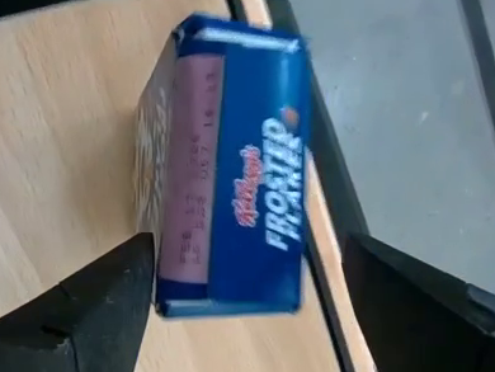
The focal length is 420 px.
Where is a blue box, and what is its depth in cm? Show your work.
Pixel: (224, 108)
Edges: (216, 314), (227, 20)
Size in the image = sqrt((227 - 216)**2 + (314 - 20)**2) = 294 px
Actual size ~ 7.3 cm
Depth = focal length * actual size / size in the image = 420 * 7.3 / 294 = 10.4 cm
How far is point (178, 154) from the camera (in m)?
0.10
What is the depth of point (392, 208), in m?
1.24
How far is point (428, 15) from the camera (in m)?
1.25
